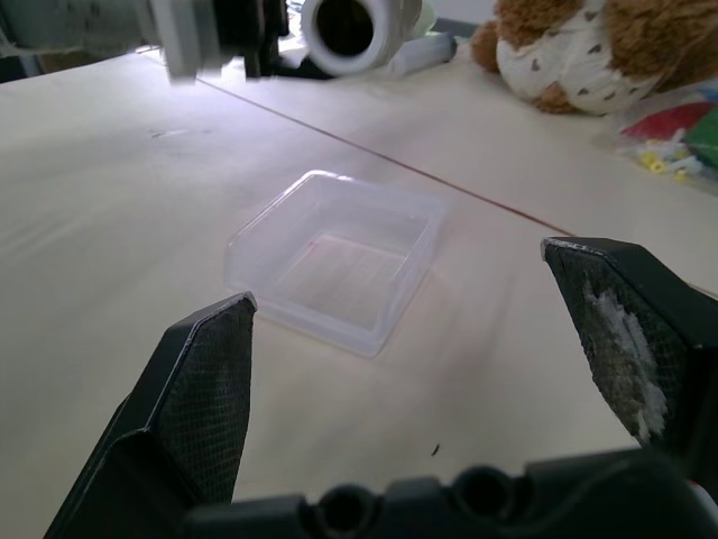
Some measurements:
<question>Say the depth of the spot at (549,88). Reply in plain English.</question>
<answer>Maybe 42.7 centimeters.</answer>
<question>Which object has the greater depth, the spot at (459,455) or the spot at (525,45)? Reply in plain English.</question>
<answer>It's the spot at (525,45).</answer>
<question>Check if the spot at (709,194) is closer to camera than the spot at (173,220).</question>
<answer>no</answer>
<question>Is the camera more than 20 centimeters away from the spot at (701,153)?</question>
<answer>yes</answer>
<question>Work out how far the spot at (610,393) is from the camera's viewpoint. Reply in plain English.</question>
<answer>About 7.6 centimeters.</answer>
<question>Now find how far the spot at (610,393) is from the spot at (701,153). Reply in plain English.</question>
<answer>approx 35.4 centimeters</answer>
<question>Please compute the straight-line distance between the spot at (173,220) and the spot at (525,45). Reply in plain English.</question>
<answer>35.7 centimeters</answer>
